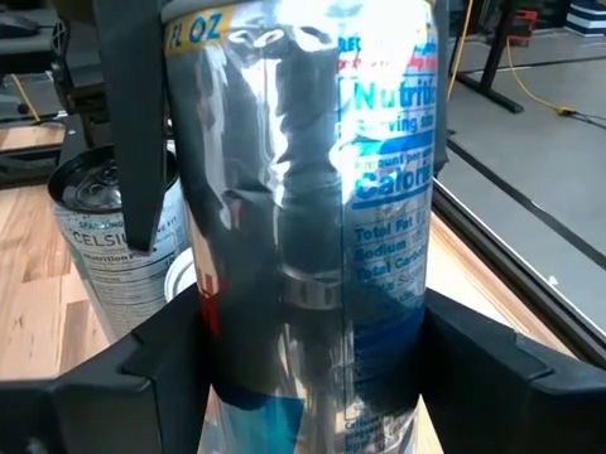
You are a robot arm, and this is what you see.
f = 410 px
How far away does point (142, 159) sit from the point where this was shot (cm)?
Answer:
roughly 8.2 cm
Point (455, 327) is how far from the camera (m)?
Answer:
roughly 0.080 m
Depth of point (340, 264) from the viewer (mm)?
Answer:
roughly 70 mm
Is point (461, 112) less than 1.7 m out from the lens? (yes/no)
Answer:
no
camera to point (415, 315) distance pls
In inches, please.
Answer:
roughly 3.2 in
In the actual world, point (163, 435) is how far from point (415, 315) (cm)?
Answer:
roughly 5.1 cm
